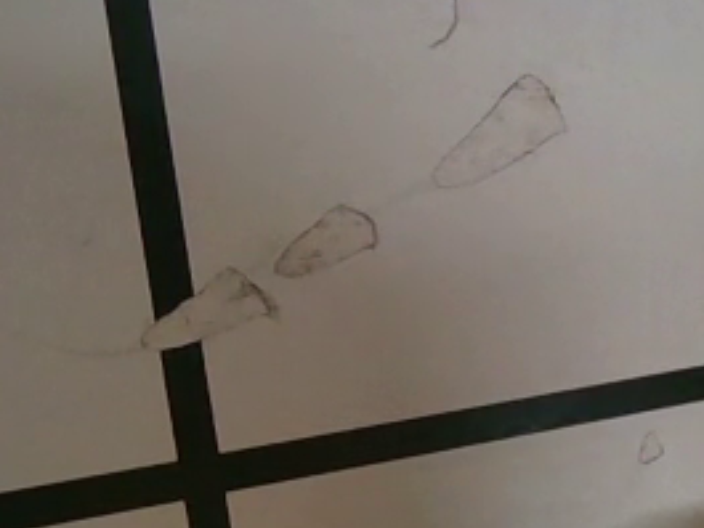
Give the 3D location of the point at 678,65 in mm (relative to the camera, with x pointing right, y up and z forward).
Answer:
(35, 21, 111)

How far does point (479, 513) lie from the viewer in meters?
0.109

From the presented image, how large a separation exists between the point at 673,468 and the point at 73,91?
73 millimetres

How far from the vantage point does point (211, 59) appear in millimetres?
102

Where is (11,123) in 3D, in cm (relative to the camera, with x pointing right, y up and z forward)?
(-3.0, 1.2, 9.9)

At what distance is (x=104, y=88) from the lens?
10.0 centimetres

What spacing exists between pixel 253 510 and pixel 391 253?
0.029 meters

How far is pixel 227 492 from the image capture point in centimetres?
10.4

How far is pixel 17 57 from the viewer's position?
9.9 cm

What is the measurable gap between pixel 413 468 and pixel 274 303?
0.87 inches

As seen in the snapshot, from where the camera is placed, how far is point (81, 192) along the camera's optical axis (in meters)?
0.100

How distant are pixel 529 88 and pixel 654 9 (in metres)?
0.016

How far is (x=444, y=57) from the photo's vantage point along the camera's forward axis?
0.106 meters

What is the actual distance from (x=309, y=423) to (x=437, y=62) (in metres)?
0.038

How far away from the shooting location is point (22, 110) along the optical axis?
0.324ft

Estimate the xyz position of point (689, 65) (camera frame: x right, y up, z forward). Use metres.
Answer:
(0.036, 0.021, 0.111)

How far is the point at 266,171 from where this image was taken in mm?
103

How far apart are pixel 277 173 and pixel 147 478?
1.25 inches
